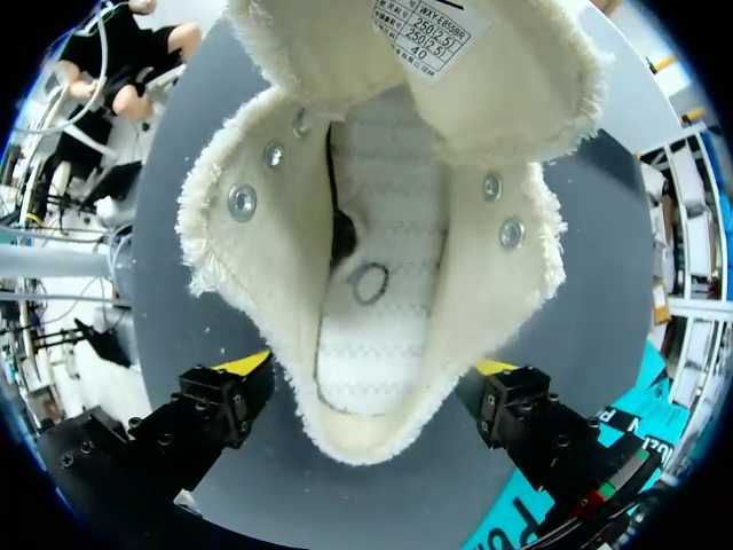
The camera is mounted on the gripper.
camera-to-surface at [372, 230] distance: 13.7 cm
depth order the surface at [550, 366] vs the surface at [448, 112] - farther: the surface at [550, 366]
the surface at [234, 391] camera range: 7.0 cm
the surface at [238, 282] vs the surface at [427, 416] nearer: the surface at [238, 282]
camera depth of the surface at [495, 149]: 5.9 cm
distance from the surface at [427, 416] to the surface at [372, 230]: 10.3 cm
the surface at [234, 391] to the surface at [550, 366] straight line: 22.8 cm
